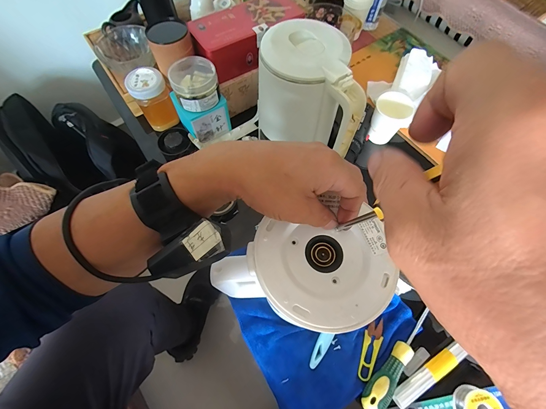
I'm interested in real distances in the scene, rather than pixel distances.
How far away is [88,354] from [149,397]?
22.67 inches

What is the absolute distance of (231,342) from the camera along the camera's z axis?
83.3cm

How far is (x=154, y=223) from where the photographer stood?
216 mm

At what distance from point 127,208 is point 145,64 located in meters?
0.420

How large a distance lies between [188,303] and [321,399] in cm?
47.7

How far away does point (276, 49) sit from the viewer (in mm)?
354

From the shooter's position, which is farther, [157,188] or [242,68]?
[242,68]

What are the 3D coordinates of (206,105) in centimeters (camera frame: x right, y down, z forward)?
(-12.2, -18.3, 47.4)

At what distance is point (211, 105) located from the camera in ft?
1.576

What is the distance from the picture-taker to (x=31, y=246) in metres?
0.209

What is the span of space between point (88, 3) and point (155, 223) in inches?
38.85

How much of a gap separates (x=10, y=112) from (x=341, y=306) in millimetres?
875

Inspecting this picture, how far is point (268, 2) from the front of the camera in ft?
1.702

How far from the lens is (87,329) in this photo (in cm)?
32.1

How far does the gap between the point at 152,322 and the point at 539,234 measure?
1.397ft

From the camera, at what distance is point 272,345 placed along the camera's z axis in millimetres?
399

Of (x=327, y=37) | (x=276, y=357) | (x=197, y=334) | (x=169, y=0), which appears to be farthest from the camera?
(x=197, y=334)

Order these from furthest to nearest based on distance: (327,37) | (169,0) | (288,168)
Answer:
1. (169,0)
2. (327,37)
3. (288,168)

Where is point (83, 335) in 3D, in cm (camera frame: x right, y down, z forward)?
(-23.6, 16.3, 32.1)

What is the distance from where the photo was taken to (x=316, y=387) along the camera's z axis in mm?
377

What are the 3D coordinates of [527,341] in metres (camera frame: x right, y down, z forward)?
(0.061, 0.033, 0.062)

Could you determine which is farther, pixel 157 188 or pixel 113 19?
pixel 113 19

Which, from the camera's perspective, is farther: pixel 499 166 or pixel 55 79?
pixel 55 79
